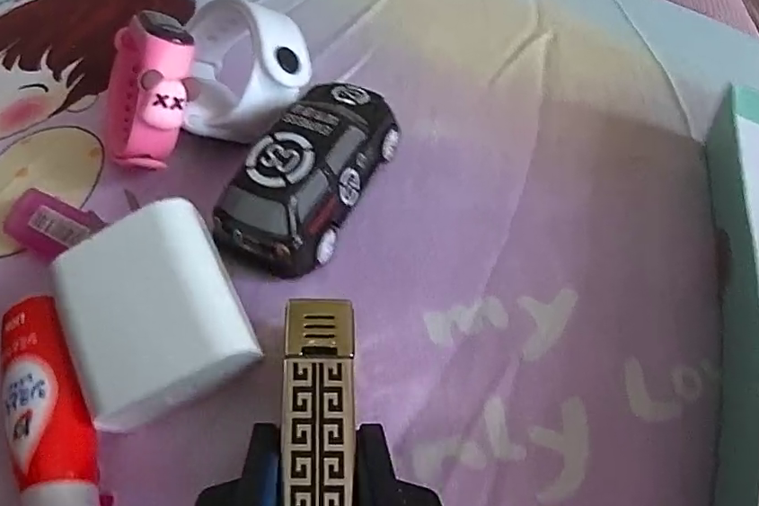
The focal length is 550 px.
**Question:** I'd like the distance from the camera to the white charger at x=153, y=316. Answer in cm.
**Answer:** 11.7cm

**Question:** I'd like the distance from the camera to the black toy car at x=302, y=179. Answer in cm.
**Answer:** 14.3cm

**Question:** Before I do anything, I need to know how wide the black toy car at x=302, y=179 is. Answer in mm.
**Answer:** 33mm

